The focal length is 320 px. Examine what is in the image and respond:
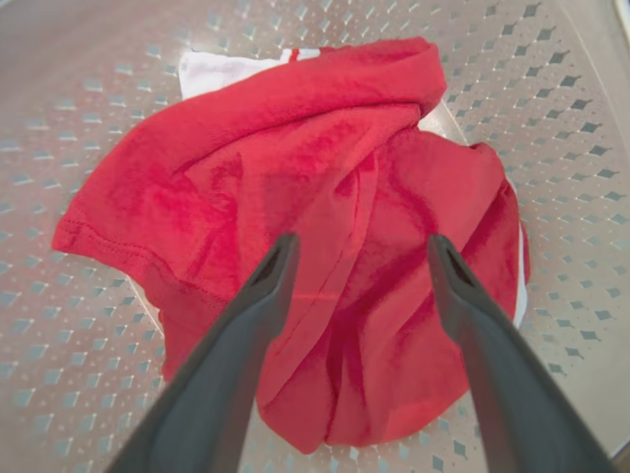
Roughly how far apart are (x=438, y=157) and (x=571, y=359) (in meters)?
0.135

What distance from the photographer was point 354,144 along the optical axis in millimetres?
135

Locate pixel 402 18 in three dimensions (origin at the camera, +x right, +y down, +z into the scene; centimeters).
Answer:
(4.6, -11.7, 16.0)

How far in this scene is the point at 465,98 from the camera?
8.15 inches

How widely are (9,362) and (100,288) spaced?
5.6 cm

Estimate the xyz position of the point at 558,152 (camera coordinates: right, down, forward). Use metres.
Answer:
(0.142, -0.049, 0.168)

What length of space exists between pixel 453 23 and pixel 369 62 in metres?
0.080

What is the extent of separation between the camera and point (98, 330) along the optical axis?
6.74 inches

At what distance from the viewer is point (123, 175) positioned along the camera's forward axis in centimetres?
14.6

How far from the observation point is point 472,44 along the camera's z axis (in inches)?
6.80

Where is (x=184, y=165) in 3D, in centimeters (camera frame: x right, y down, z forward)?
(-5.8, -3.2, 14.8)

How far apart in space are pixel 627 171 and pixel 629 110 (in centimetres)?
3.2

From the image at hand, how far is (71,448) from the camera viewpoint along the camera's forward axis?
5.21 inches

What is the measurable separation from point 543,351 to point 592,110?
0.450 feet

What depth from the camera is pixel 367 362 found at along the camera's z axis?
6.47 inches

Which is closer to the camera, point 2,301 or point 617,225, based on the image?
point 2,301

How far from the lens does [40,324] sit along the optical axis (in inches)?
5.65

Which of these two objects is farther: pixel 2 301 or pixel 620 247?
pixel 620 247

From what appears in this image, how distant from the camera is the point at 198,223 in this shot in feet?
0.529

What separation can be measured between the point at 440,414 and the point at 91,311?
19.8cm

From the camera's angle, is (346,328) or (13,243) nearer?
(13,243)
